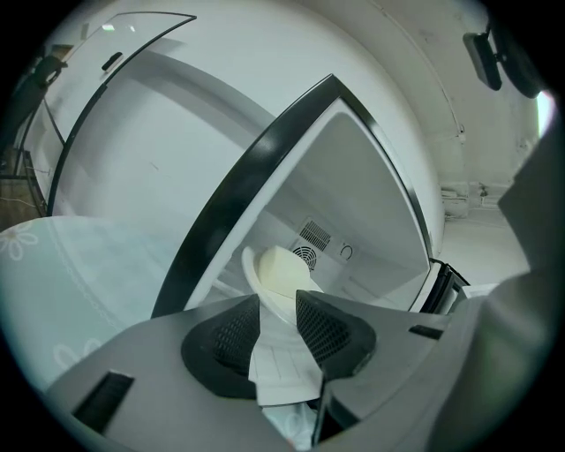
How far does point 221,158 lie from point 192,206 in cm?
27.0

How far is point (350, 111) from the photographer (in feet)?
0.28

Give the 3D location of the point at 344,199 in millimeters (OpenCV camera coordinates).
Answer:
(102, -44, 207)

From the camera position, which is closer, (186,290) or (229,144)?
(186,290)

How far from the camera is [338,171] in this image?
154 millimetres

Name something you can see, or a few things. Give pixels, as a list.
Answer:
- plate (251, 267)

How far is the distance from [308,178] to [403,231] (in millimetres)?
177

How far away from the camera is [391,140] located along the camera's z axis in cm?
72.6

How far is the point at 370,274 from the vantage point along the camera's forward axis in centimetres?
31.3

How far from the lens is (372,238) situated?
0.870 ft

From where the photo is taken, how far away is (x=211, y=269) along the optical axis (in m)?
0.07

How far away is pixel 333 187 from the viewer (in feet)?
0.64

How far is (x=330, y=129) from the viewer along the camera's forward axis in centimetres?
10.3

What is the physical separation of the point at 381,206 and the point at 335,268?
0.25 metres

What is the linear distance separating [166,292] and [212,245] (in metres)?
0.05

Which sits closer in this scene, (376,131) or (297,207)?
(376,131)

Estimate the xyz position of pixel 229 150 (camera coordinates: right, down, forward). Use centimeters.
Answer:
(-26.1, -37.4, 57.9)

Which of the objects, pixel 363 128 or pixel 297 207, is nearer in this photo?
pixel 363 128
